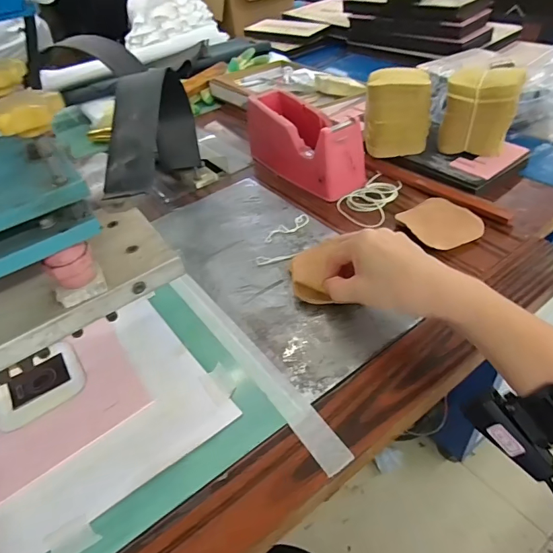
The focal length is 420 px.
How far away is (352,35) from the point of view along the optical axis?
3.243 feet

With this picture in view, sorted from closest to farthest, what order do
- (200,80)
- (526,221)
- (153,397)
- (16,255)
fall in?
(16,255) → (153,397) → (526,221) → (200,80)

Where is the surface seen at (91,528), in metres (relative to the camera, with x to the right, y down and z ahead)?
(-0.129, 0.177, 0.298)

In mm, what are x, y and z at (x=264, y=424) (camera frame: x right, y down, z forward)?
(-9, 119, 341)

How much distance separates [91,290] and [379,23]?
908 mm

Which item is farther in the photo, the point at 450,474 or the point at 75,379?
the point at 450,474

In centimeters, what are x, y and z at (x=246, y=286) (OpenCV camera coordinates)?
(-3.3, 1.1, 46.4)

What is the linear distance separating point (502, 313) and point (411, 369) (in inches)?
3.72

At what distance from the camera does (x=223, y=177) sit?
2.115 feet

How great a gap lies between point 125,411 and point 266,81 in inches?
29.10

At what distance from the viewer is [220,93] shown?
0.844 meters

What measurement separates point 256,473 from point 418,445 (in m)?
0.883

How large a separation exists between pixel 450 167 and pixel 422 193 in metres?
0.049

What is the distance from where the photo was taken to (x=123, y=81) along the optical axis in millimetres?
525

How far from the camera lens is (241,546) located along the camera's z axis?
284 mm

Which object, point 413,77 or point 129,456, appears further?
point 413,77

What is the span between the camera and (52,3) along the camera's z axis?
181.3 cm

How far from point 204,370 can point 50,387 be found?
0.144 metres

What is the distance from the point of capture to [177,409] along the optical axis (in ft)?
1.174

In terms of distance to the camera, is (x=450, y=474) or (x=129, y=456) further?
(x=450, y=474)

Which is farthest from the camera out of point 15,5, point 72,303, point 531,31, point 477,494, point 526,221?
point 531,31

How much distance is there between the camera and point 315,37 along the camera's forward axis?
3.332 ft

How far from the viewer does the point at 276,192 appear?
1.965 ft
